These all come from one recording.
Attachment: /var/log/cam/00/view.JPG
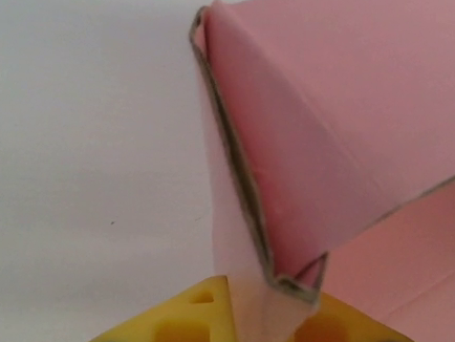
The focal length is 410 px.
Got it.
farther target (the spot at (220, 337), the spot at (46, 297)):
The spot at (46, 297)
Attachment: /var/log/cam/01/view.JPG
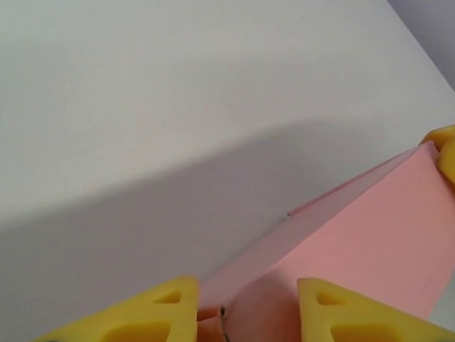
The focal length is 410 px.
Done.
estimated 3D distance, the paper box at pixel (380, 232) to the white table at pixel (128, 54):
17.5 cm
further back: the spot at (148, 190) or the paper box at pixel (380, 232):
The spot at (148, 190)
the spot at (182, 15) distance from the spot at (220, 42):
3.2 cm
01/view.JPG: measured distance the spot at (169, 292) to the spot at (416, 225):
8.3 cm
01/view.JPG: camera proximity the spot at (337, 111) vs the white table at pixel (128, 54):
The white table at pixel (128, 54)
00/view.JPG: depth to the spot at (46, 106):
21.7 cm
